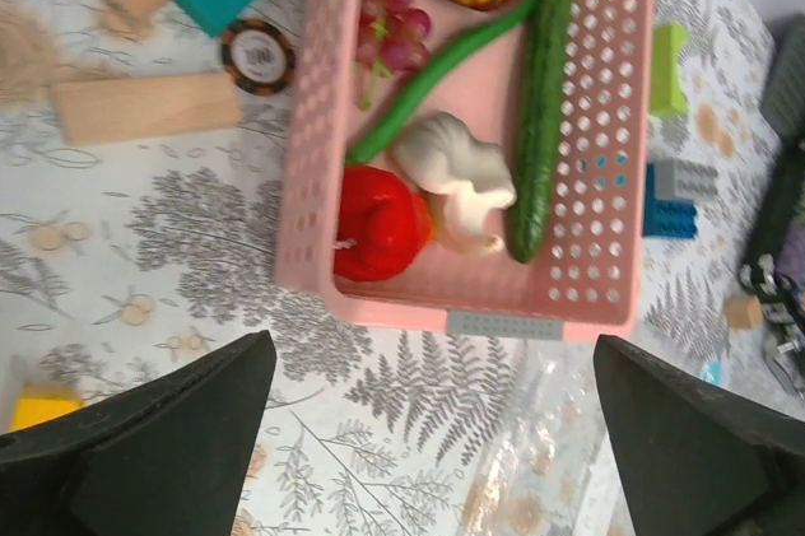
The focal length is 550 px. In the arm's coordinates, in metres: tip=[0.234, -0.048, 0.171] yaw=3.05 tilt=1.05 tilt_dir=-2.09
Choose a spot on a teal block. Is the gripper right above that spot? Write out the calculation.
Teal block: pixel (205, 3)
Going straight down, the gripper lands at: (249, 319)
Gap right in the picture ≈ -0.028 m
Gap up in the picture ≈ 0.153 m
Picture right, in the arm's axes = (cos(yaw), sin(yaw)) = (cos(3.05), sin(3.05)) = (-0.996, 0.091)
Picture up, in the arm's axes = (-sin(yaw), cos(yaw)) = (-0.091, -0.996)
Move = gap right × picture right + gap up × picture up = -0.028 × (-0.996, 0.091) + 0.153 × (-0.091, -0.996) = (0.014, -0.155) m
Target = tip + move = (0.234, -0.048) + (0.014, -0.155) = (0.248, -0.203) m
Length of the move = √(0.014² + (-0.155)²) = 0.156 m
Lined up (within 0.02 m)? 0.156 ≥ 0.02, so no
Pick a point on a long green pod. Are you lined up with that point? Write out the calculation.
Long green pod: pixel (487, 31)
Going straight down, the gripper lands at: (249, 319)
Gap right in the picture ≈ 0.144 m
Gap up in the picture ≈ 0.186 m
Picture right, in the arm's axes = (cos(yaw), sin(yaw)) = (cos(3.05), sin(3.05)) = (-0.996, 0.091)
Picture up, in the arm's axes = (-sin(yaw), cos(yaw)) = (-0.091, -0.996)
Move = gap right × picture right + gap up × picture up = 0.144 × (-0.996, 0.091) + 0.186 × (-0.091, -0.996) = (-0.160, -0.172) m
Target = tip + move = (0.234, -0.048) + (-0.160, -0.172) = (0.074, -0.220) m
Length of the move = √((-0.160)² + (-0.172)²) = 0.235 m
Lined up (within 0.02 m)? 0.235 ≥ 0.02, so no
